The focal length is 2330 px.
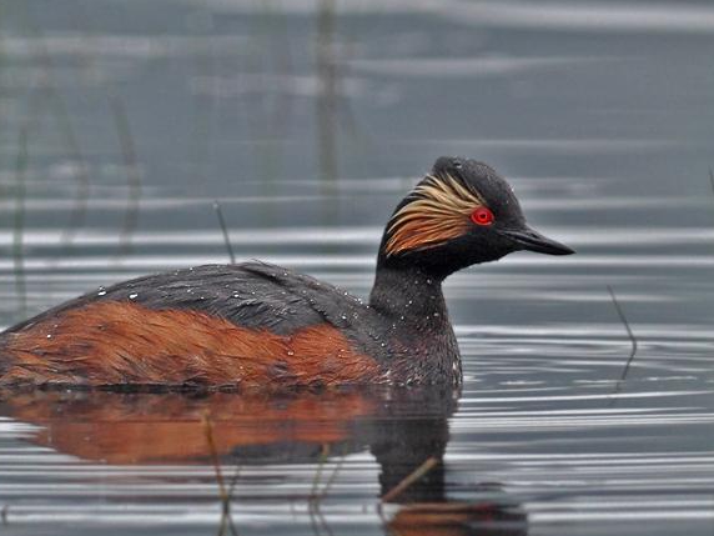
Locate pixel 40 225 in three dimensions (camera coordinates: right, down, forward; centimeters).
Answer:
(-196, -26, 1447)

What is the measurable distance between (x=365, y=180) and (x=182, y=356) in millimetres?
6033

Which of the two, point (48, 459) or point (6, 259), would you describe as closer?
point (48, 459)

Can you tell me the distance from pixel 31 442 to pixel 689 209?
710cm

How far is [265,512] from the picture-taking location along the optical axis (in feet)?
25.5

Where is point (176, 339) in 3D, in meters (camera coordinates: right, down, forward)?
(-0.79, 0.31, 10.25)

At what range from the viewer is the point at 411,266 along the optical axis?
35.8 ft

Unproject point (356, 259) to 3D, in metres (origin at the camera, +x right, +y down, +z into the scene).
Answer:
(0.00, -0.05, 13.33)

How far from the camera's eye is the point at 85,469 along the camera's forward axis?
8.46 metres

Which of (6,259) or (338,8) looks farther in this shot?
(338,8)

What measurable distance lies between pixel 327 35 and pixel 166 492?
12.5 meters

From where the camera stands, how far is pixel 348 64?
2126 cm

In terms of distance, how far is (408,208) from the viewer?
1071cm

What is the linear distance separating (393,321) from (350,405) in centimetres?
88

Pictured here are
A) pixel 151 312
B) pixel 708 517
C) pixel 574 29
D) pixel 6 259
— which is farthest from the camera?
pixel 574 29

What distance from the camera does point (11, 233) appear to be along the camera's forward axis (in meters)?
14.2

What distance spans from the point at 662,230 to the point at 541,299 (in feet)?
6.83

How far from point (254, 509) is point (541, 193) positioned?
26.6ft

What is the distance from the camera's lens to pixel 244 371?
10.3 meters

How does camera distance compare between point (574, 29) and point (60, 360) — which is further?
point (574, 29)

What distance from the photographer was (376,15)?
24.4m

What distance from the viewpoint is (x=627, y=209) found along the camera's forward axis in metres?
15.0

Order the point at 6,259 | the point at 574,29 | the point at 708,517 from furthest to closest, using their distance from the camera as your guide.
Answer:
the point at 574,29 > the point at 6,259 > the point at 708,517
